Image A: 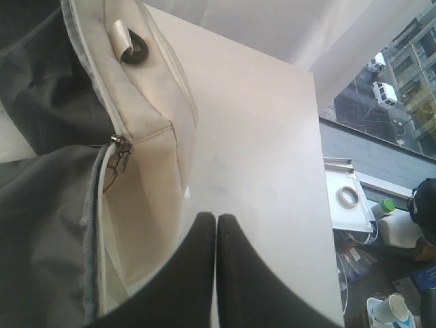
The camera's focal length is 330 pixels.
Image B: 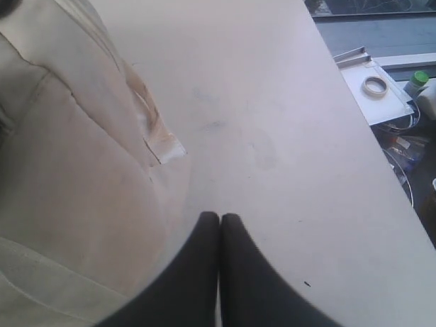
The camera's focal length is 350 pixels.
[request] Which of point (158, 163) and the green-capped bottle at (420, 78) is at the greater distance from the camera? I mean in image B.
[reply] green-capped bottle at (420, 78)
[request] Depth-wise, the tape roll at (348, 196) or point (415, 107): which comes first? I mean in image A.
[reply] tape roll at (348, 196)
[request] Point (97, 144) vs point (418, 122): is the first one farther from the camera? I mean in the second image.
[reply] Nope.
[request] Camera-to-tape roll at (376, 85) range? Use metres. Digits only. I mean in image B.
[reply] 1.360
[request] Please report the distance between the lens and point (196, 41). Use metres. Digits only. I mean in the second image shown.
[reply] 0.478
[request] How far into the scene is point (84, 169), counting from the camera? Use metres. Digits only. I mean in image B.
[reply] 0.209
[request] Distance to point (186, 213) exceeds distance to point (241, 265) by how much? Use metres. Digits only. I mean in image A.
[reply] 0.364
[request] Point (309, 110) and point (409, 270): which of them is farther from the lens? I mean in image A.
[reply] point (409, 270)
